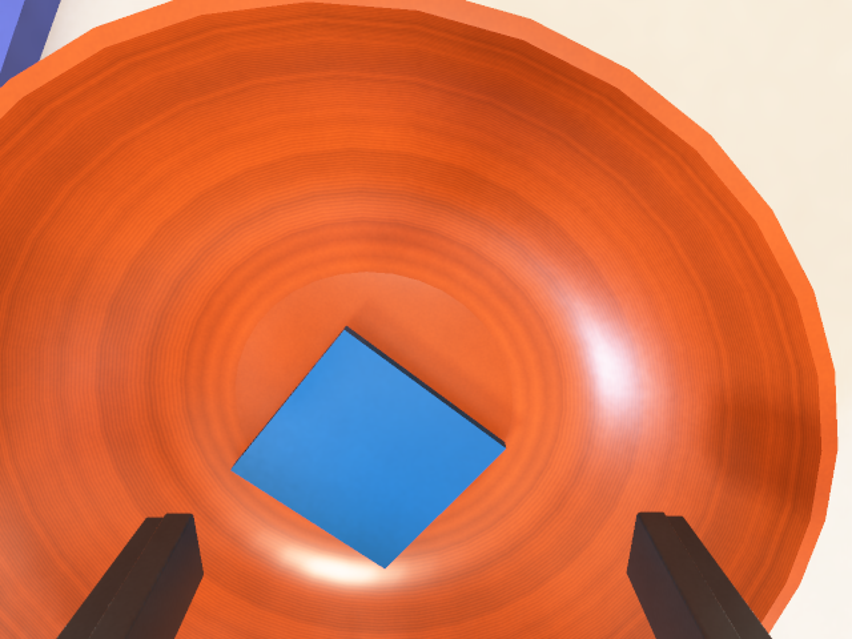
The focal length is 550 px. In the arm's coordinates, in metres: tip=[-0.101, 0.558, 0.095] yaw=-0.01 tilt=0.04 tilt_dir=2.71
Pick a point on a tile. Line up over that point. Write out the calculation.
Tile: at (368, 450)
Going straight down, the gripper lands at: (422, 447)
Offset right in the image ~ -0.015 m
Offset up in the image ~ -0.002 m
Image right, in the arm's axes = (cos(yaw), sin(yaw)) = (cos(-0.01), sin(-0.01)) = (1.000, -0.010)
Image up, in the arm's axes = (-sin(yaw), cos(yaw)) = (0.010, 1.000)
Move = offset right * image right + offset up * image up = -0.015 * (1.000, -0.010) + (-0.002) * (0.010, 1.000) = (-0.015, -0.002) m
New position = tip + move = (-0.101, 0.558) + (-0.015, -0.002) = (-0.116, 0.556) m
Distance to move = sqrt((-0.015)**2 + (-0.002)**2) = 0.015 m
Lined up already (within 0.02 m)? 0.015 < 0.02, so yes
